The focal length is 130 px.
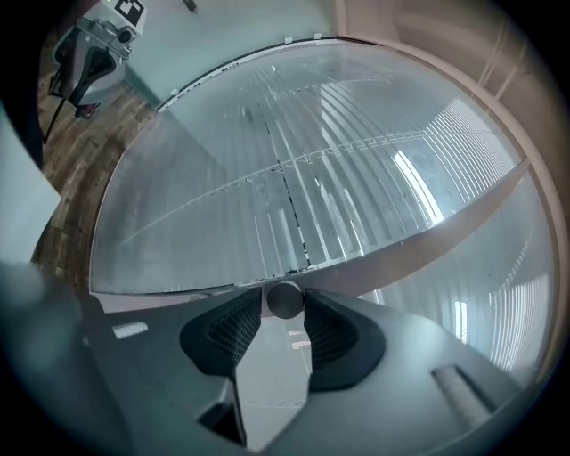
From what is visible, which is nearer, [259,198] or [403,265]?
[403,265]

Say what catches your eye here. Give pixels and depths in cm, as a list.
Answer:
- small round metal knob (286, 301): 9.7 cm

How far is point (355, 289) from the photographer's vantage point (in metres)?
0.11

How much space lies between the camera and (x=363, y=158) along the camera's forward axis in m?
0.18

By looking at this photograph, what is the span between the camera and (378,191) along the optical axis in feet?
0.49

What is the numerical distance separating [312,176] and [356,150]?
9.4cm

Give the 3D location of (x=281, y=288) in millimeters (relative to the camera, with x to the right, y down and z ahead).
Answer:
(-1, 50, 98)

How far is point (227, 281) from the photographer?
160 mm

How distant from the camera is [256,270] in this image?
159 millimetres

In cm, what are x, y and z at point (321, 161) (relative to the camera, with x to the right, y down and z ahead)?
(6.0, -9.8, 19.4)

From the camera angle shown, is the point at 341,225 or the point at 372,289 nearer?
the point at 372,289

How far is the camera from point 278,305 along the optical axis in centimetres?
9.7

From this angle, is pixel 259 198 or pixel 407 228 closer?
pixel 407 228

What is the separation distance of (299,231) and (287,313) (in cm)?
8.7

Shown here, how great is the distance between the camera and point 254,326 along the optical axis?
8.0 cm

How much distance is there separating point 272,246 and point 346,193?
0.12 metres

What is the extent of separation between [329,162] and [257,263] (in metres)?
0.18

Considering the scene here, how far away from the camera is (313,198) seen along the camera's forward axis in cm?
16.7
